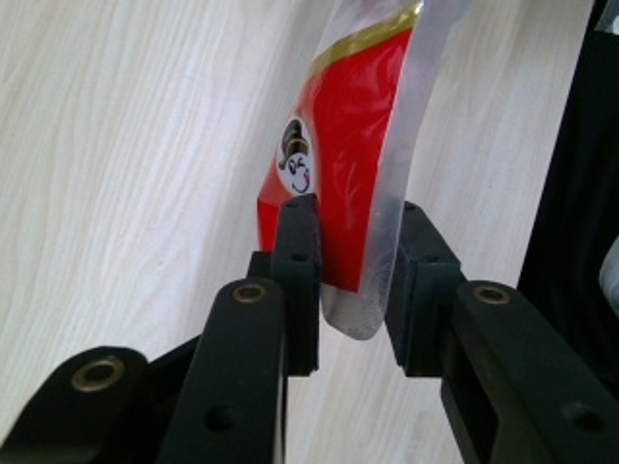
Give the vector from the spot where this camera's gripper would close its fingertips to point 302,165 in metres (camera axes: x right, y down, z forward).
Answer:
(-0.014, -0.029, 0.019)

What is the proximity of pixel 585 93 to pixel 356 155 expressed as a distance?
0.40 metres

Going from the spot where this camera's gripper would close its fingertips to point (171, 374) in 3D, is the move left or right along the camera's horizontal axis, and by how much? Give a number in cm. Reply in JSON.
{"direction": "left", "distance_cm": 3.5}

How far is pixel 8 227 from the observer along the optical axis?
0.33m

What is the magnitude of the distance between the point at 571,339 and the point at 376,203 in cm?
36.2

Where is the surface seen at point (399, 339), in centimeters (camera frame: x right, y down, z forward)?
(1.9, 2.3, 9.0)

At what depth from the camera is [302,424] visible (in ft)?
0.97

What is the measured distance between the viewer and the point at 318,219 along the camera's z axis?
108 millimetres

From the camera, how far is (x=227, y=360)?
61mm

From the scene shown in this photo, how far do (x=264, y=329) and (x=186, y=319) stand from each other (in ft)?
0.85

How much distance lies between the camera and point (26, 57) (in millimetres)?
343

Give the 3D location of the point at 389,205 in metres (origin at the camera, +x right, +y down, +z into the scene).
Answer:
(0.018, -0.006, 0.095)

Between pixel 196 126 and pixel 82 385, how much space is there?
29.4 cm

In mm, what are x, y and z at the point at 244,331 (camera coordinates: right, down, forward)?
(-10, 16, 67)

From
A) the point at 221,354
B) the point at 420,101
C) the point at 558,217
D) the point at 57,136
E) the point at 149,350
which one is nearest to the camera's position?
the point at 221,354

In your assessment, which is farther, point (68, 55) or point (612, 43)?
point (612, 43)

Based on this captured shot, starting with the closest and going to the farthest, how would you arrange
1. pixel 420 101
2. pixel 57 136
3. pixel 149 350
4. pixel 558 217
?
pixel 420 101
pixel 149 350
pixel 57 136
pixel 558 217

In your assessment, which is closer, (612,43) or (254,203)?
(254,203)

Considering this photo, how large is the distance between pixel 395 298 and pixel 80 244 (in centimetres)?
29.9

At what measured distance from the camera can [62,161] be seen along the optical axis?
0.33 metres

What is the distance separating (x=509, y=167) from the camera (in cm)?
30.8

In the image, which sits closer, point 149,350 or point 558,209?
point 149,350

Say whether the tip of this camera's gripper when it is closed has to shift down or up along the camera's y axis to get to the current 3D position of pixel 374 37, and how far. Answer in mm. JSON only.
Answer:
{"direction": "up", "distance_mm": 51}

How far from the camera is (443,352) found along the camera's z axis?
84mm

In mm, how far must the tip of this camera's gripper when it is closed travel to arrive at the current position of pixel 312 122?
39

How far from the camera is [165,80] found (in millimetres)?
333
